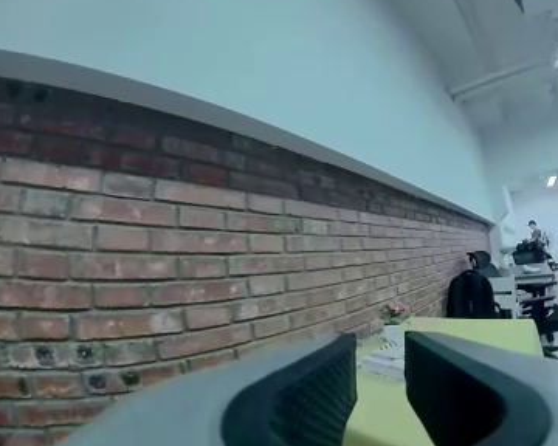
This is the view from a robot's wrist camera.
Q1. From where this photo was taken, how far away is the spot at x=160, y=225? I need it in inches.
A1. It's roughly 22.2 in from the lens.

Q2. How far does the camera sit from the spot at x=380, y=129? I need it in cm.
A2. 89.2 cm or so.

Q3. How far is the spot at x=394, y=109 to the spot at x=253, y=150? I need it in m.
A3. Looks like 0.781 m.

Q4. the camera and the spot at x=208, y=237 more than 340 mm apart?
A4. yes

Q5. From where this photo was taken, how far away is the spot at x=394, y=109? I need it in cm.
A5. Looks like 100.3 cm.

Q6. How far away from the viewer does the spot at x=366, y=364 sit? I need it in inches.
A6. Around 22.9 in.

